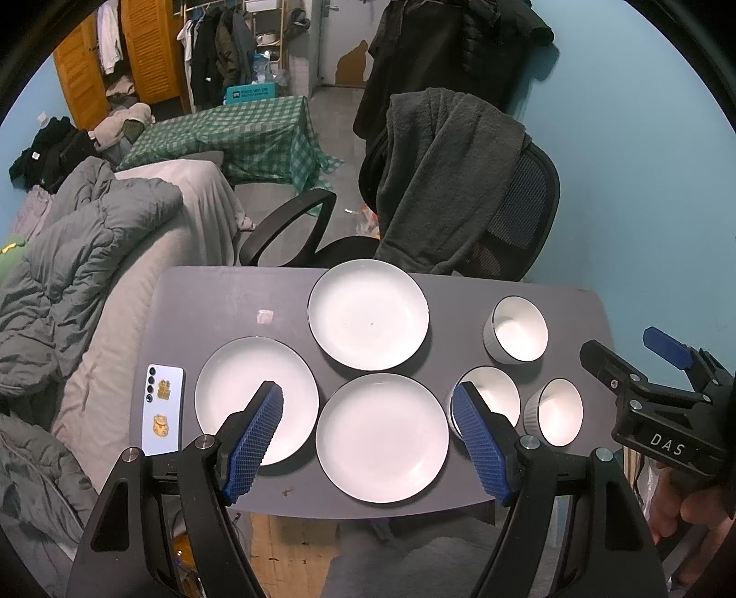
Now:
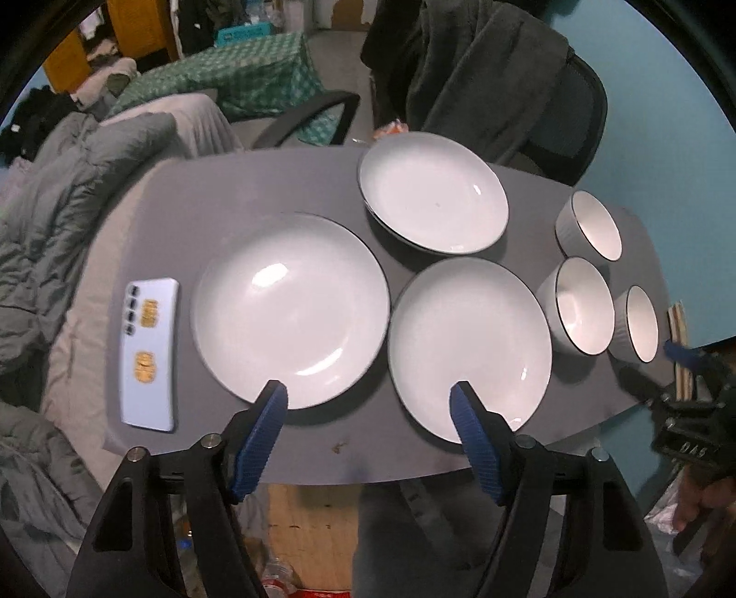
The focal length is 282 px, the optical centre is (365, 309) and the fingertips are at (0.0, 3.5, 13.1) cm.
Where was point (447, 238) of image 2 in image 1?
[373, 354]
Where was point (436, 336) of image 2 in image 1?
[356, 429]
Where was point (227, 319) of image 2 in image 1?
[216, 404]
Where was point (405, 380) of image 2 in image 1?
[330, 458]
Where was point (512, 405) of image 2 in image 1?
[413, 478]
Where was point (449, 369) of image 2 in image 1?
[367, 451]
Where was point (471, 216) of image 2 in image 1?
[397, 333]
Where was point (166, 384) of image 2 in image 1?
[176, 440]
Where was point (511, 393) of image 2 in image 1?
[414, 470]
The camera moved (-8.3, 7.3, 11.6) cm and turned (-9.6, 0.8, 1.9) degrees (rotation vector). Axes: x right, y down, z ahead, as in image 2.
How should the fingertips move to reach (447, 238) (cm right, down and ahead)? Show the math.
Match in image 1: (373, 354)
Lens distortion: too large to triangulate
Estimated depth ≈ 29.3 cm
Right of the camera ≈ 9.0 cm
Down from the camera ≈ -7.8 cm
From the fingertips = (right, down, depth) - fingertips = (9.0, -7.8, 29.3) - (0.0, 3.5, 13.1) = (9.0, -11.3, 16.2) cm
Between the fingers? no
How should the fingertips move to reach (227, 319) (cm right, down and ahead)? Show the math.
Match in image 1: (216, 404)
Lens distortion: too large to triangulate
Estimated depth ≈ 25.3 cm
Right of the camera ≈ -13.6 cm
Down from the camera ≈ 1.0 cm
From the fingertips = (right, down, depth) - fingertips = (-13.6, 1.0, 25.3) - (0.0, 3.5, 13.1) = (-13.6, -2.5, 12.2) cm
Between the fingers? no
